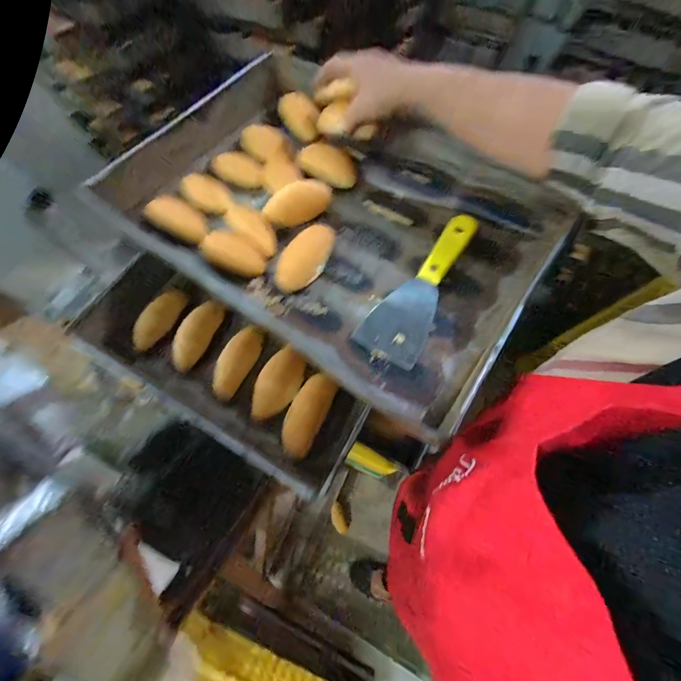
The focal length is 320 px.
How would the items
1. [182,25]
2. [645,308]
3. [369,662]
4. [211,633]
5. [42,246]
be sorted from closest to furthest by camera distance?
[645,308] < [211,633] < [369,662] < [182,25] < [42,246]

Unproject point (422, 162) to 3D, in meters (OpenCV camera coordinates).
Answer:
(0.117, -0.253, 0.454)

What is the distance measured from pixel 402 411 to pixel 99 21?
1632mm

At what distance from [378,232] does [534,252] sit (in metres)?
0.187

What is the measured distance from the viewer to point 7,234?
1.267m

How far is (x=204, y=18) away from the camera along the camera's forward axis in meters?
1.026

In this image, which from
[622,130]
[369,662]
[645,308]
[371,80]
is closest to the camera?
[645,308]

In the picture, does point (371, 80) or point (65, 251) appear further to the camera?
point (65, 251)

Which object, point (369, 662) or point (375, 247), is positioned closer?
point (375, 247)

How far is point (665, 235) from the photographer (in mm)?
240

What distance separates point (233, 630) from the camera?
0.878 m

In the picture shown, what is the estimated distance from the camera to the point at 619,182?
26.6cm

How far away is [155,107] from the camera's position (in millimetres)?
1352

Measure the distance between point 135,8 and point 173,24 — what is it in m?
0.111

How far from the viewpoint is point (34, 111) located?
136.5 centimetres

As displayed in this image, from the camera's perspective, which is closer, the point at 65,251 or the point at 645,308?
the point at 645,308

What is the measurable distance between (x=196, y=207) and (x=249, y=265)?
133mm

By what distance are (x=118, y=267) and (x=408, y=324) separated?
1.758 metres

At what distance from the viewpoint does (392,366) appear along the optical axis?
33.4cm

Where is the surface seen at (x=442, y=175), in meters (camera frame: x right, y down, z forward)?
(0.142, -0.230, 0.446)

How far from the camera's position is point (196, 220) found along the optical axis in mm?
416

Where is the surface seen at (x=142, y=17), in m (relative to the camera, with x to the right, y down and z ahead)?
(-0.657, -1.070, 1.059)

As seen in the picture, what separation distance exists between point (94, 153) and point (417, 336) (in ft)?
6.478
